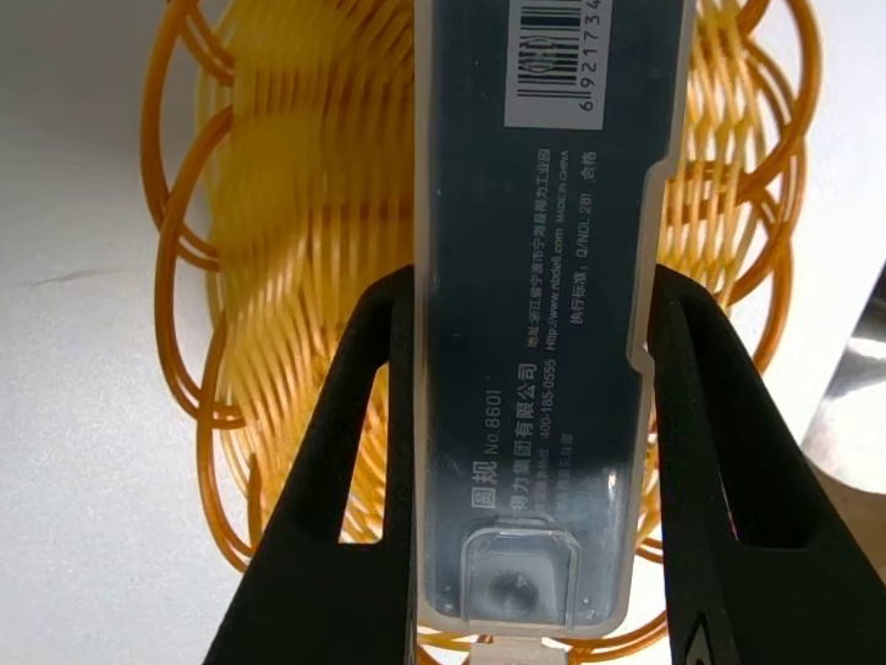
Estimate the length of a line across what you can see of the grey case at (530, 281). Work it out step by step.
True size ≈ 3.2 cm
Opposite edges: (416, 280), (653, 283)
Size in pixels = √((653 − 416)² + (283 − 280)²) = 237 px
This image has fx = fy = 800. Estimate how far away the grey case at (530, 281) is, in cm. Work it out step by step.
Depth = focal length × true size ÷ size in pixels = 800 × 3.2 ÷ 237 = 10.8 cm
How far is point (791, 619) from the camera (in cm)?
6.9
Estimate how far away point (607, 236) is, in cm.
10.5
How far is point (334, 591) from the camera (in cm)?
7.2
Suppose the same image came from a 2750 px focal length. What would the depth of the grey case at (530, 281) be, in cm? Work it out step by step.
Depth = focal length × true size ÷ size in pixels = 2750 × 3.2 ÷ 237 = 37.1 cm
